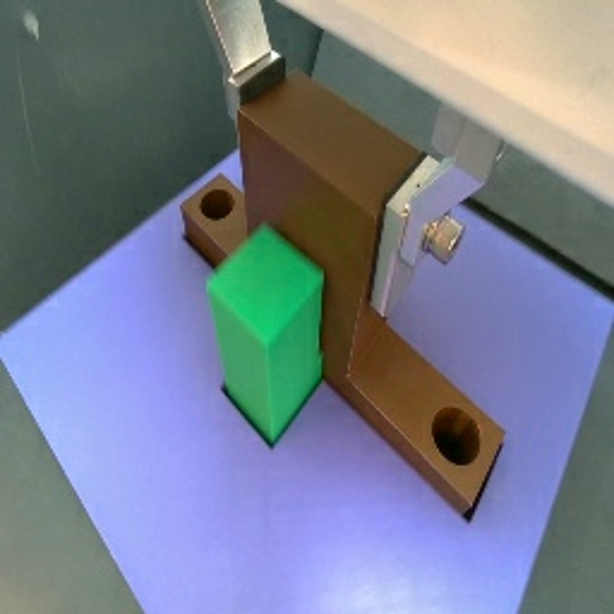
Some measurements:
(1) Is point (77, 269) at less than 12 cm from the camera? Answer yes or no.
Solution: No
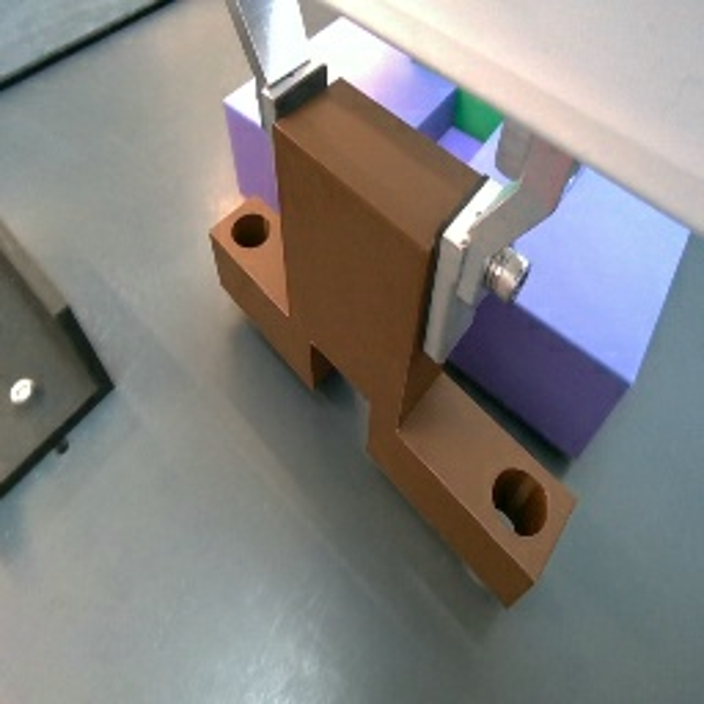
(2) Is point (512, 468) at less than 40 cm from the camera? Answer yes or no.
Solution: Yes
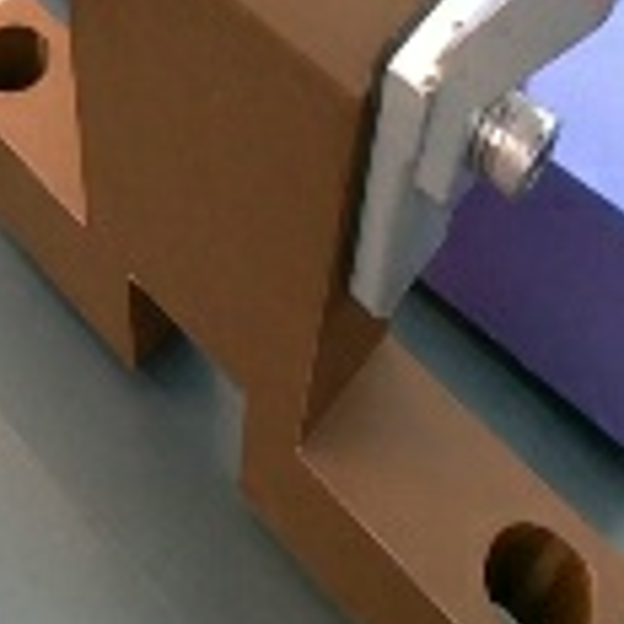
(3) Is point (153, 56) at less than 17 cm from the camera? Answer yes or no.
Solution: Yes
